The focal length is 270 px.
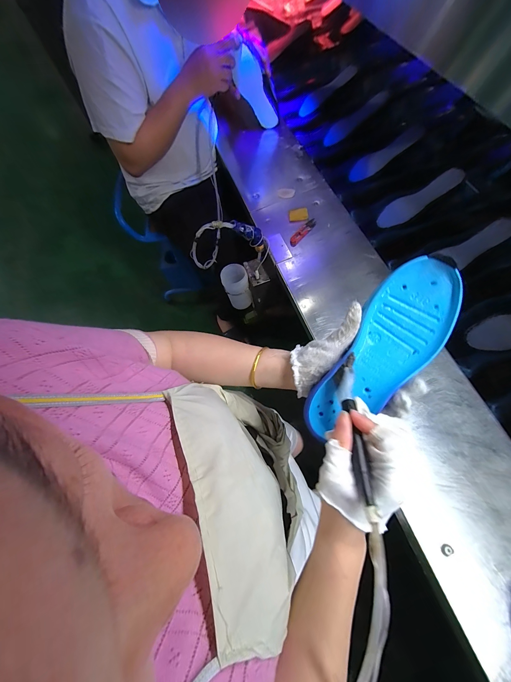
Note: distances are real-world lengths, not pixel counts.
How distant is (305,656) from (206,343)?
0.333 metres

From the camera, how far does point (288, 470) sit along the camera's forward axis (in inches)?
17.68

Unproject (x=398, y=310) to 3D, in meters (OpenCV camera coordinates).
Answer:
(0.165, -0.035, 0.309)

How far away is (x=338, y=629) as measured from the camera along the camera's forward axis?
236mm

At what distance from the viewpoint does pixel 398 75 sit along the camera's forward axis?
1.061 m

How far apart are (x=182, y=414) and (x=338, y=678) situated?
0.846 feet

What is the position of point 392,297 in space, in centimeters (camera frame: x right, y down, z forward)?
(15.8, -5.0, 30.7)

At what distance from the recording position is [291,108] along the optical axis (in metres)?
1.017

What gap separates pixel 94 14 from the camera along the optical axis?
56.4cm

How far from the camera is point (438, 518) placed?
1.479 ft

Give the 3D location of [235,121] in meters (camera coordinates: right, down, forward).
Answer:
(-0.074, -0.798, 0.977)

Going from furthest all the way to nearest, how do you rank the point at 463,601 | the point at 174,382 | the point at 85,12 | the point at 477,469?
the point at 85,12
the point at 477,469
the point at 463,601
the point at 174,382

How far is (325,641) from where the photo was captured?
9.28 inches

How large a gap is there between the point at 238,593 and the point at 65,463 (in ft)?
0.587

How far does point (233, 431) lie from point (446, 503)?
0.433 metres

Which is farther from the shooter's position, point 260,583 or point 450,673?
point 450,673

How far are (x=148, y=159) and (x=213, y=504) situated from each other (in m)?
0.898

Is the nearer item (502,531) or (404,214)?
(502,531)

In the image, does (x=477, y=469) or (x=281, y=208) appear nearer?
(x=477, y=469)

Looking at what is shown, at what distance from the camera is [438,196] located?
0.713m

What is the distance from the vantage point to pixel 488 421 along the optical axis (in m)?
0.501

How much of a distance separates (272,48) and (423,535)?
1.744 meters

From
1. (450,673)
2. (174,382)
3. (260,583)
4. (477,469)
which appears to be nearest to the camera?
(260,583)
